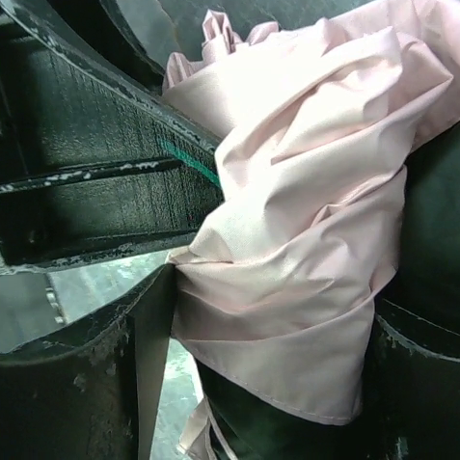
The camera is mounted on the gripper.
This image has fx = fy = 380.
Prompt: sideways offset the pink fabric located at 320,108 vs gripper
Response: Right by 1.8 centimeters

